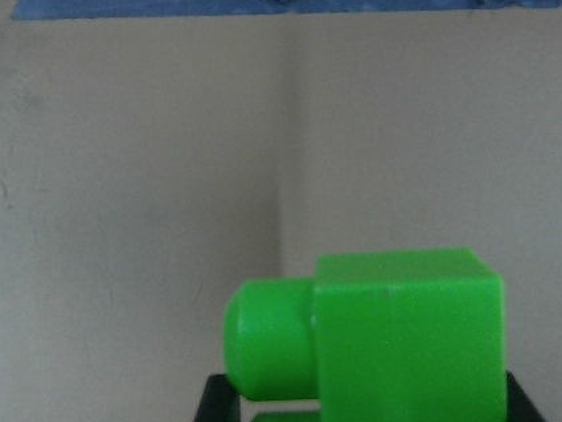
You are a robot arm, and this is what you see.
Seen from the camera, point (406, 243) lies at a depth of 21.7 centimeters.
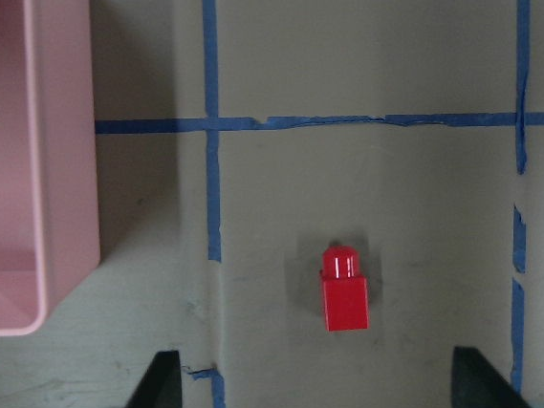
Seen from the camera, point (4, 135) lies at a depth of 33.3 centimeters.
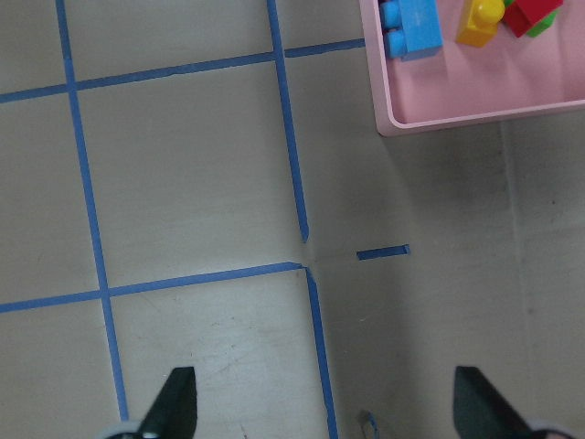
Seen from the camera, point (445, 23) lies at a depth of 47.3 centimeters.
